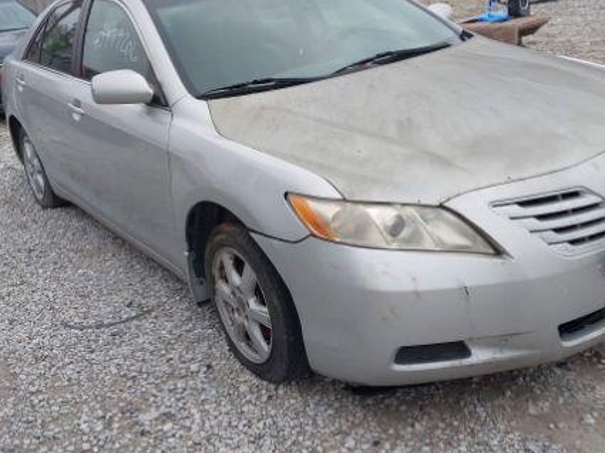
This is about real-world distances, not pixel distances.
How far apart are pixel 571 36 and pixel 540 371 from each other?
899 centimetres

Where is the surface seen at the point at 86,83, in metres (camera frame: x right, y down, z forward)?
(-1.22, -0.80, 4.02)

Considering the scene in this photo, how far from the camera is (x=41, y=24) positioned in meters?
4.90

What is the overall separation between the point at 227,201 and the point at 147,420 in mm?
945

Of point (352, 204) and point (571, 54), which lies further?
point (571, 54)

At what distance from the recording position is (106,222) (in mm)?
4186

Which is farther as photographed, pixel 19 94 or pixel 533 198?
pixel 19 94

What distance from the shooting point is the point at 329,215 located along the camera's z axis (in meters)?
2.43

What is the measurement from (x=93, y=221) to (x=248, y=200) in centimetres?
281

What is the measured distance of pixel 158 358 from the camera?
3359 millimetres

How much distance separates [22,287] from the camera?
4276 millimetres

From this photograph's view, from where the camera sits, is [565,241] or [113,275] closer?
[565,241]

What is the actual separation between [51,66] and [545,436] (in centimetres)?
357

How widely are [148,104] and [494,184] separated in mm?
1692

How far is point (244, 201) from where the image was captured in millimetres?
2703

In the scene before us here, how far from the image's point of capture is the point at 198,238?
10.6ft

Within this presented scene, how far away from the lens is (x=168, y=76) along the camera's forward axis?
329 cm

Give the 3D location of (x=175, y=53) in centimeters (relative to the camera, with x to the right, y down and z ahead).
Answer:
(-59, -81, 337)

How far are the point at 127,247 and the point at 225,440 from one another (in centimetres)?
218

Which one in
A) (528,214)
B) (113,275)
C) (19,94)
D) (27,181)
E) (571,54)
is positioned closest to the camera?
(528,214)

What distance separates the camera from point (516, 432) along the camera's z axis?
267 cm

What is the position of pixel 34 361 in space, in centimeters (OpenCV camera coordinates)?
(-128, 64, 343)

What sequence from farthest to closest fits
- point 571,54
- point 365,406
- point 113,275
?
point 571,54
point 113,275
point 365,406
